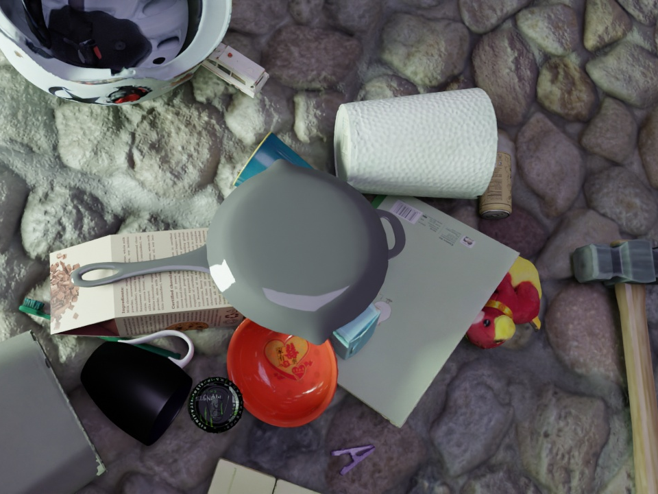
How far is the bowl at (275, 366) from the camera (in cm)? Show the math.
Endpoints: (227, 373), (337, 373)
Physical size ≈ 12.2 cm
Apparent size = 337 - 227 = 110 px
Focal length ≈ 630 px
Depth = focal length × physical size / apparent size = 630 × 12.2 / 110 = 69.9 cm
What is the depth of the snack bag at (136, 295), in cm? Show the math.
Endpoints: (50, 331), (243, 315)
Physical size ≈ 21.3 cm
Apparent size = √((243 - 50)² + (331 - 315)²) = 194 px
Depth = focal length × physical size / apparent size = 630 × 21.3 / 194 = 69.2 cm
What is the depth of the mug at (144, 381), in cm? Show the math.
Endpoints: (151, 334), (150, 445)
Physical size ≈ 12.0 cm
Apparent size = √((151 - 150)² + (445 - 334)²) = 111 px
Depth = focal length × physical size / apparent size = 630 × 12.0 / 111 = 68.1 cm
